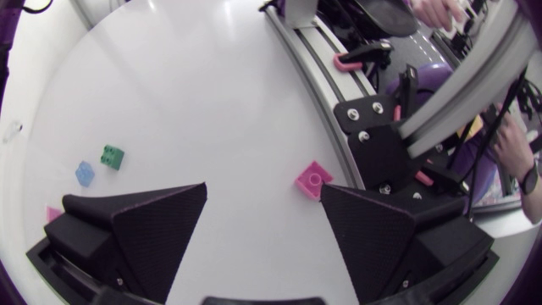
How much distance lies between the pink brick at (312, 180) and point (311, 37), point to point? A rough figure will do. Don't use digits.
Twenty-one centimetres.
Depth reading at the pink brick at (312, 180)? A rough figure will do. Don't use digits.
Twenty centimetres.
Need depth of point (345, 269) from the camera. A rough figure will do. Don't use digits.
Seventeen centimetres.
the depth at point (267, 152)? A rough figure will do. Don't use digits.
Twenty-four centimetres.
Who's closer to the camera, point (148, 47) or point (354, 63)?
Point (354, 63).
What's the distance from my viewpoint to point (311, 37)? A rough figure will do. Don't use digits.
Twenty-six centimetres.
